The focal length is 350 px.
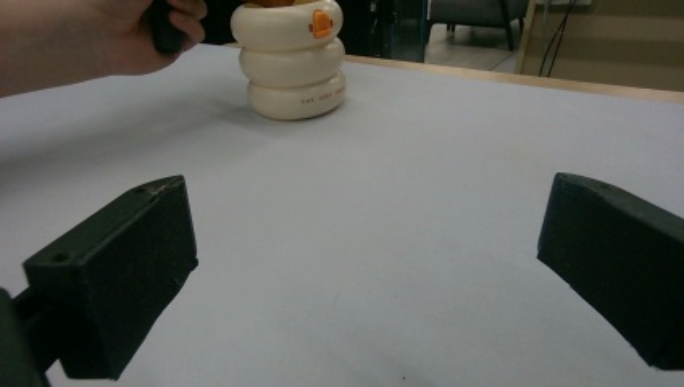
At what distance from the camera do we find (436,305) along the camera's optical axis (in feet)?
0.529

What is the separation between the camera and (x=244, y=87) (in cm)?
44.3

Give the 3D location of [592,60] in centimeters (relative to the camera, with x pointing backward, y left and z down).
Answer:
(-124.2, -89.8, -47.4)

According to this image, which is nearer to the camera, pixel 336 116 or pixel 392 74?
pixel 336 116

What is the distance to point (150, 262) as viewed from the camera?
0.073 m

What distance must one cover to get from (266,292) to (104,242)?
12.1 cm

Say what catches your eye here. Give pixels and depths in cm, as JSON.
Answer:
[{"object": "cup", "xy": [296, 68], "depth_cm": 31.1}]

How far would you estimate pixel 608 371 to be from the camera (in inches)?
5.16

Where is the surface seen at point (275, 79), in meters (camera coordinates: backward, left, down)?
(-0.317, 0.060, -0.103)

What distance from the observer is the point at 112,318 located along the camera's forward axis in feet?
0.203

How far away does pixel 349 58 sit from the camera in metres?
0.575

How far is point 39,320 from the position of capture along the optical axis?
0.055 metres

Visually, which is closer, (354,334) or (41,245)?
(354,334)

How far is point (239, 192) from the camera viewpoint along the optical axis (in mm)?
249

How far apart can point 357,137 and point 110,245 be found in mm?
256

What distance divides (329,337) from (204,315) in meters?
0.063

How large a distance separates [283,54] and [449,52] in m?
3.200

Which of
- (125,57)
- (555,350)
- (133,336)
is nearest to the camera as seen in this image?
(133,336)
